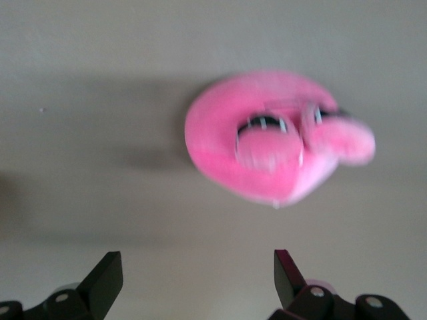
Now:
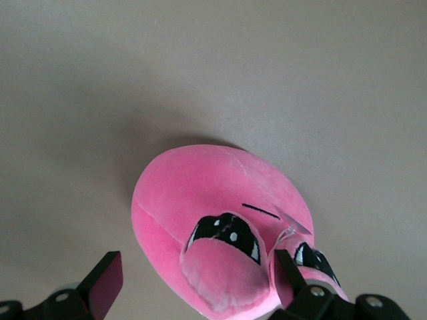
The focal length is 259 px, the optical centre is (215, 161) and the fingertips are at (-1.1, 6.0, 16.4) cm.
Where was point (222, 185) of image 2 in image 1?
[244, 101]
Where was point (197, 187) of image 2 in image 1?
[227, 112]
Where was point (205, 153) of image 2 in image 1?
[223, 87]
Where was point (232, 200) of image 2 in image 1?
[256, 106]
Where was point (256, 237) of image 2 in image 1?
[280, 116]
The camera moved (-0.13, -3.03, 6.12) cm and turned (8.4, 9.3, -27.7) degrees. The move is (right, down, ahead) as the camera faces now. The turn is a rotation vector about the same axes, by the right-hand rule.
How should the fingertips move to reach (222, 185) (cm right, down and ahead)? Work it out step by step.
Match in image 1: (244, 101)
Lens distortion: small
With the camera's turn undone = (244, 101) rotated by (-8.4, -9.3, 27.7) degrees = (218, 149)
Parallax in y = 149 - 185 = -36 px
Pixels from centre = 149 - 161 = -12 px
Depth = (focal length · move down - pixels from centre · move ahead) / parallax = (259 · (-3.03) - (-12) · 6.12) / (-36) = (-784.77 - (-73.44)) / (-36) = -711.33 / (-36) = 19.8 cm
Right of the camera = (x - centre x) · depth / focal length = (222 - 215) · 19.8 / 259 = 0.5 cm
Down from the camera = (y - centre y) · depth / focal length = (185 - 161) · 19.8 / 259 = 1.8 cm
From the fingertips = (right, down, depth) - fingertips = (0.5, 1.8, 19.8) - (-1.1, 6.0, 16.4) = (1.6, -4.2, 3.4) cm
Is that point where the fingertips would close? no
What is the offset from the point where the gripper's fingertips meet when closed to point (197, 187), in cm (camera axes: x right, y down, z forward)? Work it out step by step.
Match in image 1: (227, 112)
Lens distortion: small
With the camera's turn undone = (227, 112) rotated by (-8.4, -9.3, 27.7) degrees = (199, 150)
Parallax in y = 150 - 187 = -37 px
Pixels from centre = 150 - 161 = -11 px
Depth = (focal length · move down - pixels from centre · move ahead) / parallax = (259 · (-3.03) - (-11) · 6.12) / (-37) = (-784.77 - (-67.32)) / (-37) = -717.45 / (-37) = 19.4 cm
Right of the camera = (x - centre x) · depth / focal length = (197 - 215) · 19.4 / 259 = -1.3 cm
Down from the camera = (y - centre y) · depth / focal length = (187 - 161) · 19.4 / 259 = 1.9 cm
From the fingertips = (right, down, depth) - fingertips = (-1.3, 1.9, 19.4) - (-1.1, 6.0, 16.4) = (-0.2, -4.1, 3.0) cm
Is that point where the fingertips would close? no
